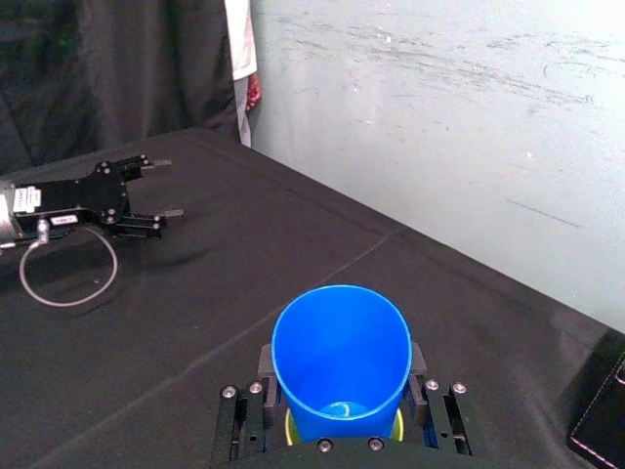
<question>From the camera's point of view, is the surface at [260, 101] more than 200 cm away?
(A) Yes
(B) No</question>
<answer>B</answer>
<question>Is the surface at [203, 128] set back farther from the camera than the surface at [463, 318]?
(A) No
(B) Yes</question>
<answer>B</answer>
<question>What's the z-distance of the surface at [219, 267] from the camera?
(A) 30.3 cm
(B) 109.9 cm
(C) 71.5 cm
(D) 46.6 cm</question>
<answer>D</answer>
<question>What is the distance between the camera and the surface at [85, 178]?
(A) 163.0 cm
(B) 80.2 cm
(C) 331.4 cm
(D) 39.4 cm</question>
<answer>D</answer>
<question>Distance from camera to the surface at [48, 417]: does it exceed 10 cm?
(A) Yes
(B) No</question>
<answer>A</answer>
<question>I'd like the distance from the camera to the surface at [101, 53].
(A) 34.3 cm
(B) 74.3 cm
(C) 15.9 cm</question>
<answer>B</answer>
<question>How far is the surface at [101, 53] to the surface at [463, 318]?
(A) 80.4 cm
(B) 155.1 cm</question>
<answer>A</answer>
